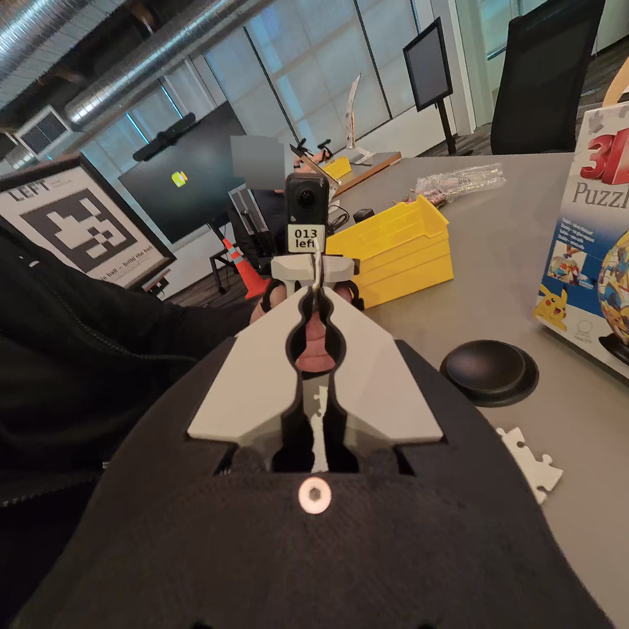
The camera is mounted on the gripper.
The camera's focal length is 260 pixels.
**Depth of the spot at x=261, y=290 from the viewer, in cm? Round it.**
approx. 294 cm

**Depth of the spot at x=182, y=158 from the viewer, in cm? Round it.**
approx. 317 cm

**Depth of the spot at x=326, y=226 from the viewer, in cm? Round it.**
approx. 28 cm

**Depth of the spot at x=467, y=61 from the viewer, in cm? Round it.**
approx. 395 cm

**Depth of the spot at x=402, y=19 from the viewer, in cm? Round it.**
approx. 384 cm

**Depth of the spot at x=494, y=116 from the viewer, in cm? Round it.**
approx. 117 cm

